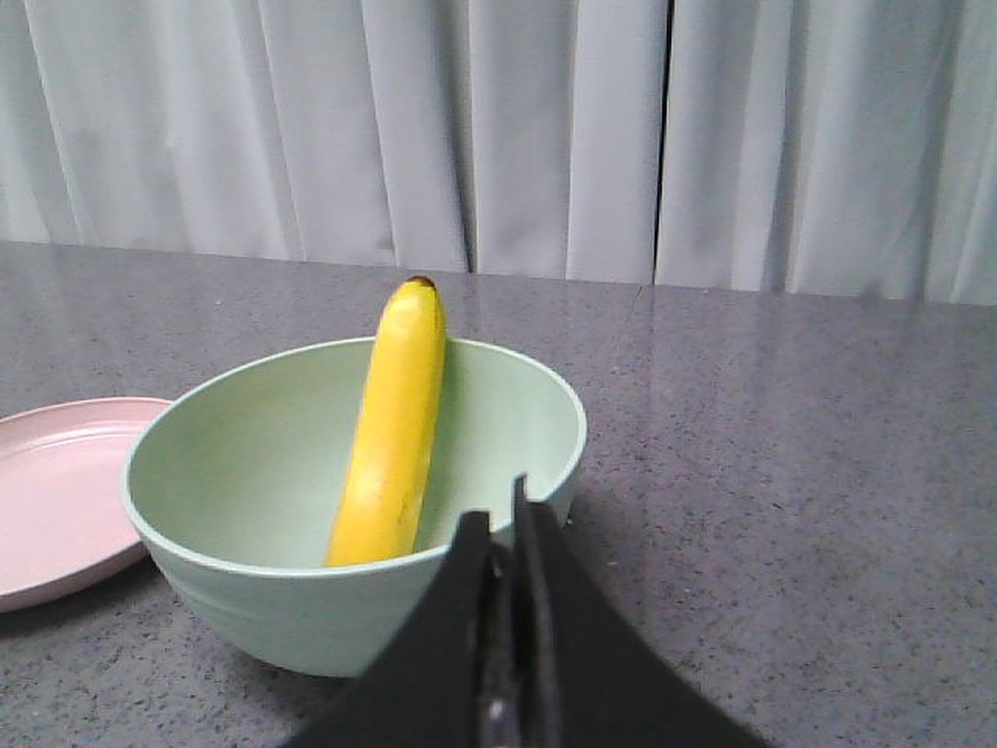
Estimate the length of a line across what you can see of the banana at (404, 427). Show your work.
True span ≈ 4.0 cm
Opposite edges: (358, 417), (436, 435)
Apparent span = √((436 - 358)² + (435 - 417)²) = 80 px
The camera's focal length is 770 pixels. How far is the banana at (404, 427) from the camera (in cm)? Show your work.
Distance = focal length · true span / apparent span = 770 · 4.0 / 80 = 38.5 cm
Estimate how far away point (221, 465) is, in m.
0.387
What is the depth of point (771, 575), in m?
0.386
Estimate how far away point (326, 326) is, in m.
0.709
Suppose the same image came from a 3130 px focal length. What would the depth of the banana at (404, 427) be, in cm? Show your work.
Distance = focal length · true span / apparent span = 3130 · 4.0 / 80 = 156.5 cm
